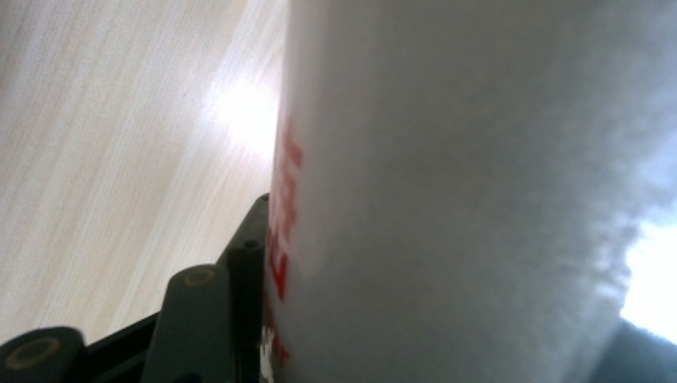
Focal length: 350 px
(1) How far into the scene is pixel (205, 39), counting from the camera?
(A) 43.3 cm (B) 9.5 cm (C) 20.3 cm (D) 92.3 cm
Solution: C
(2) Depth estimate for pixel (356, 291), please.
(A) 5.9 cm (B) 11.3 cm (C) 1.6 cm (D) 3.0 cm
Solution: A
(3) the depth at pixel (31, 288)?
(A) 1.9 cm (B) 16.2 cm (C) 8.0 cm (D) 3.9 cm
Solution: B
